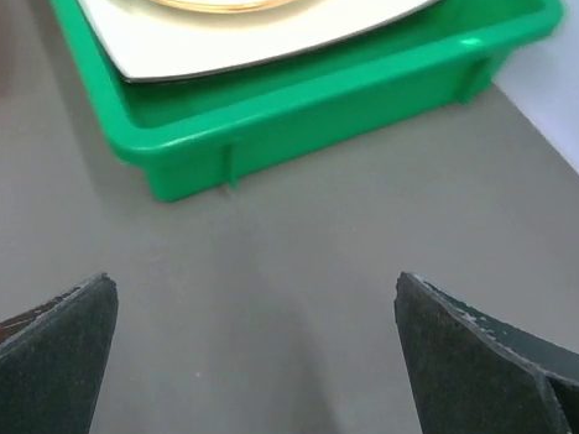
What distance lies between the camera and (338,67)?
0.301 metres

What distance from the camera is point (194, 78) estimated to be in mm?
279

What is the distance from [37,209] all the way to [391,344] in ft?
0.591

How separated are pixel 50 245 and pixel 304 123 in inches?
5.31

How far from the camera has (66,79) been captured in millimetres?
280

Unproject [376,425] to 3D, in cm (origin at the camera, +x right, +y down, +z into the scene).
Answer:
(3.5, 8.5, 19.8)

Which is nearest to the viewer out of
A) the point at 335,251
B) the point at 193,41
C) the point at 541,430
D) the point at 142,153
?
the point at 541,430

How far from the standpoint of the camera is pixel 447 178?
27.0cm

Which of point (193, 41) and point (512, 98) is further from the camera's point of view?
point (512, 98)

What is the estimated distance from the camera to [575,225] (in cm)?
26.4

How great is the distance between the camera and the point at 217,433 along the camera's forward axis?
0.189 m

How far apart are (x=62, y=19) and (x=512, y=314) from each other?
9.79 inches

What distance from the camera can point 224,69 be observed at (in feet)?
0.883

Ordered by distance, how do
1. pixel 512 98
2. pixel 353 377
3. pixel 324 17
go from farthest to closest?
pixel 512 98 > pixel 324 17 > pixel 353 377

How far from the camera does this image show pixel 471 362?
0.321ft

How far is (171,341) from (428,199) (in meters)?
0.150

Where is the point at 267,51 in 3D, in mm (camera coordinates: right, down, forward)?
(-13, -96, 281)

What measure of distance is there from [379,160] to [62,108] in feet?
0.593

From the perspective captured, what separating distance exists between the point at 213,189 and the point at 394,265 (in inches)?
3.86

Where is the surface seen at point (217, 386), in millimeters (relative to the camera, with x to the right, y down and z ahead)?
(-30, 70, 199)

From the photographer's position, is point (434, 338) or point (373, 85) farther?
point (373, 85)

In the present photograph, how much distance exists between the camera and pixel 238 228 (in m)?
0.239

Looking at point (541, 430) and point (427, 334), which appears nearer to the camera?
point (541, 430)
